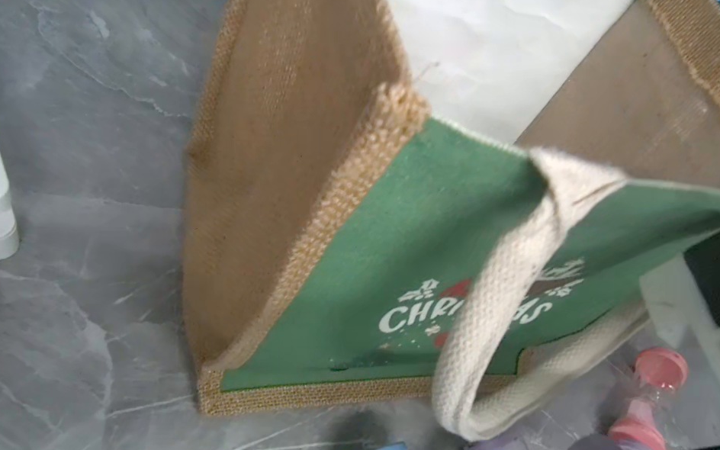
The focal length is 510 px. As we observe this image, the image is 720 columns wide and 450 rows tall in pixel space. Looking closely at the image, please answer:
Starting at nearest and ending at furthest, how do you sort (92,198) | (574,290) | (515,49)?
1. (574,290)
2. (92,198)
3. (515,49)

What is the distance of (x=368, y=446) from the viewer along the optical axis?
32.3 centimetres

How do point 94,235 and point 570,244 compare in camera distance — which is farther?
point 94,235

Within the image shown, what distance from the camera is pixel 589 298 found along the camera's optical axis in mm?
239

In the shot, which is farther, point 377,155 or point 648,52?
point 648,52

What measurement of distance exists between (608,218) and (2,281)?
305mm

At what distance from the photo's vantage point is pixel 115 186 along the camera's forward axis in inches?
13.59

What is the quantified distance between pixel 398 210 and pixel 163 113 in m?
0.29

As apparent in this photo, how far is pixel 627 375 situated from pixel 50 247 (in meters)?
0.47

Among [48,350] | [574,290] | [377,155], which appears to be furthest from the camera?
[48,350]

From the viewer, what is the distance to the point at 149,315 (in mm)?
312

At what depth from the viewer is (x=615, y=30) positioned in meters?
0.35

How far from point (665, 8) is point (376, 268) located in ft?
0.88

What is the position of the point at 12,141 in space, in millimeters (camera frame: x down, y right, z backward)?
(-46, -211, -334)

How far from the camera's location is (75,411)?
0.891 feet

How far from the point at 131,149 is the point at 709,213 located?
34.0cm

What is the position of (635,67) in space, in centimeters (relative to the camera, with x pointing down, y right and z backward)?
(-9.6, 18.3, -33.4)

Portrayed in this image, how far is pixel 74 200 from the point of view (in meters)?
0.33

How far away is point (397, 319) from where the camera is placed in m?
0.24

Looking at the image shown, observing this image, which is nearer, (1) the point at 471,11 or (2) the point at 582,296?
(2) the point at 582,296

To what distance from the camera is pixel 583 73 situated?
0.37m

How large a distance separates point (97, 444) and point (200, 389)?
0.180ft

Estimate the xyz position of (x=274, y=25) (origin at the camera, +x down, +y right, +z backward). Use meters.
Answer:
(-0.078, -0.035, -0.228)
